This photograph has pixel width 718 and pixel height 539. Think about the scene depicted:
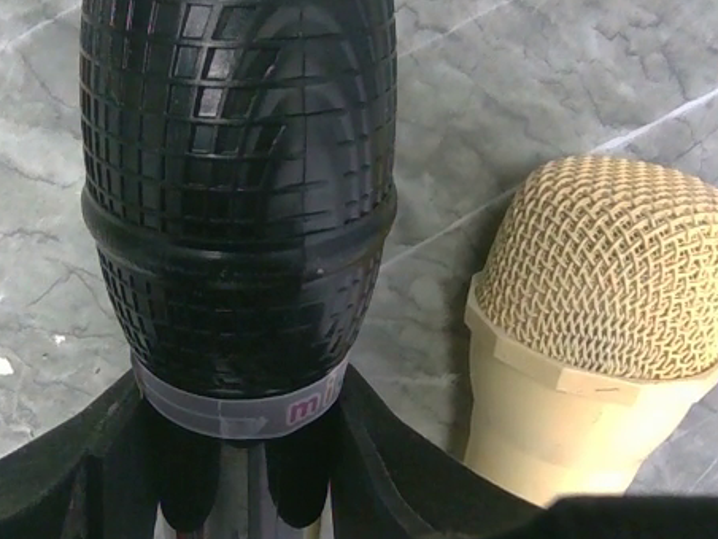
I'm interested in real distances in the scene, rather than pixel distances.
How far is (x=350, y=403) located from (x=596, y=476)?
6.3 centimetres

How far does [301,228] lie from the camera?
0.290 ft

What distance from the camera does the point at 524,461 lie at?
14.9 cm

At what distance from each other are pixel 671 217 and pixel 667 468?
118 millimetres

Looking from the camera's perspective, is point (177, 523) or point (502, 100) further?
point (502, 100)

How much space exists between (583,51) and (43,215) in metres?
0.115

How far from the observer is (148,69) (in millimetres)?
79

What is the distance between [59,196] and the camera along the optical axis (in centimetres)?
12.9

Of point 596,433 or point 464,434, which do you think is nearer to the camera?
point 596,433

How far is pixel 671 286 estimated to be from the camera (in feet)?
0.413

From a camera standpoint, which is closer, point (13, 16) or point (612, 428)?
point (13, 16)

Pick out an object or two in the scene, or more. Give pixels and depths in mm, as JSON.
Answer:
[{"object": "black microphone", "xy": [237, 147], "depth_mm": 82}, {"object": "beige microphone", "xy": [602, 307], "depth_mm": 127}]

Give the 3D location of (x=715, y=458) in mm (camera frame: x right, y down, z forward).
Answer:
(106, 57, 219)

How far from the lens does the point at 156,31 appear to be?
7.7 cm

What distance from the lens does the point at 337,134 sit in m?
0.087

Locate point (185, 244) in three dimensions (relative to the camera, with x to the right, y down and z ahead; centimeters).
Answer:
(-2.2, -0.3, 8.6)

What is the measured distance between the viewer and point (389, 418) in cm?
10.6

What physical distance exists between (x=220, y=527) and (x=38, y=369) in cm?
5.7
